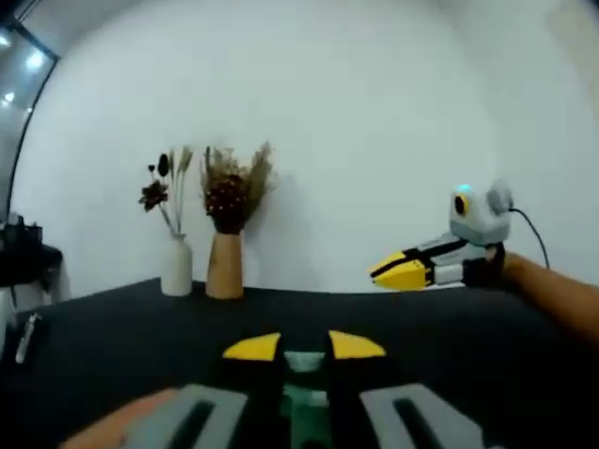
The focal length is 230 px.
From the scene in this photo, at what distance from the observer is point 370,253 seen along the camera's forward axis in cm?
61.0

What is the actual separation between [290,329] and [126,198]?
27.48 inches

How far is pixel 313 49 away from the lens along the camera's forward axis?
64.4 centimetres

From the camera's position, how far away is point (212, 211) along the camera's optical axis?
0.453 m

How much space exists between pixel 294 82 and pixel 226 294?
2.106 ft

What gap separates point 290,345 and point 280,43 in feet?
2.969

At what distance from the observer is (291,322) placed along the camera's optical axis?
36.0 centimetres

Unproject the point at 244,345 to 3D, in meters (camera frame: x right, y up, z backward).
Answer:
(-0.025, -0.055, -0.092)

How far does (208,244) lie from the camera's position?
2.018 ft

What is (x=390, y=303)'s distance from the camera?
476 millimetres

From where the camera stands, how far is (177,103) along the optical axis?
25.15 inches

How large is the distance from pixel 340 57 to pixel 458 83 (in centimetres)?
50.5

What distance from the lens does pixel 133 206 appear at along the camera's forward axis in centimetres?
62.2

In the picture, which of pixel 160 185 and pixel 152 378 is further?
pixel 160 185

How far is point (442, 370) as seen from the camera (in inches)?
7.06

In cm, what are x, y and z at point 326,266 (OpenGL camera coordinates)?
(7.4, -11.4, -61.0)

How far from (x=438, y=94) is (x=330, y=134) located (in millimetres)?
475

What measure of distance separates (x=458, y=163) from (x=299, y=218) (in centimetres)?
56.7

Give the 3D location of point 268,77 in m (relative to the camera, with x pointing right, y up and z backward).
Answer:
(-0.104, 0.483, -0.639)

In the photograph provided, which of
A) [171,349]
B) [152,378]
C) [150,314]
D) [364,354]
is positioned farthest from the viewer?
[150,314]

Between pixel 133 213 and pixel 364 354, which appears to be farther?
pixel 133 213

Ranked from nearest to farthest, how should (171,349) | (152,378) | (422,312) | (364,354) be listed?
(364,354) < (152,378) < (171,349) < (422,312)

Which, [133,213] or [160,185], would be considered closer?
[160,185]
